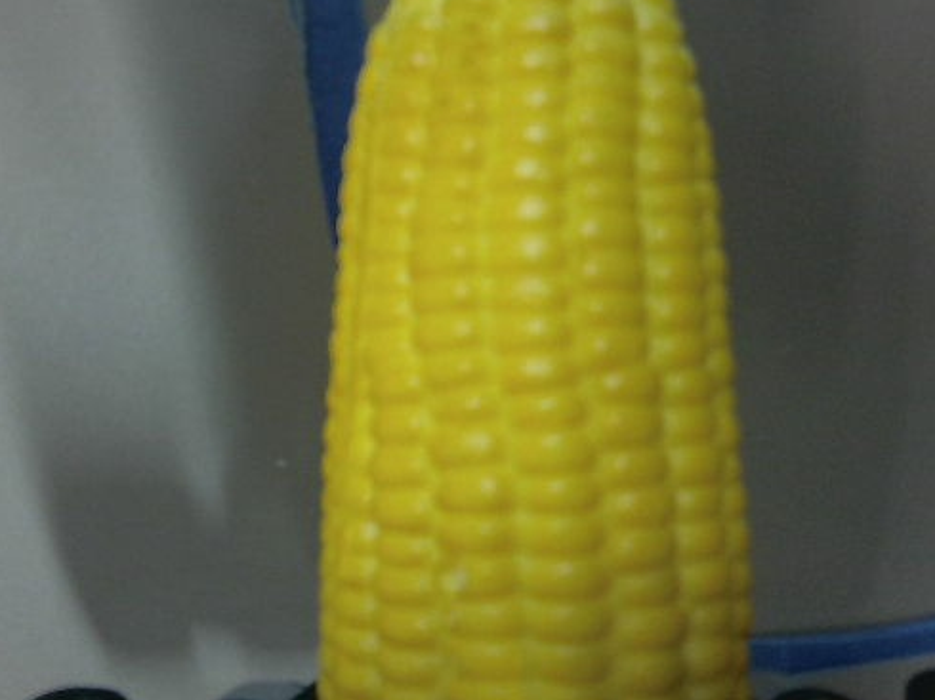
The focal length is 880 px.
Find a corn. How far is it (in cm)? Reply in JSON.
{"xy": [537, 571], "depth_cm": 9.0}
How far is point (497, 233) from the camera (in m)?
0.09
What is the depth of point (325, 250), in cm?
13.4
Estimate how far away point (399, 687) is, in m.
0.09
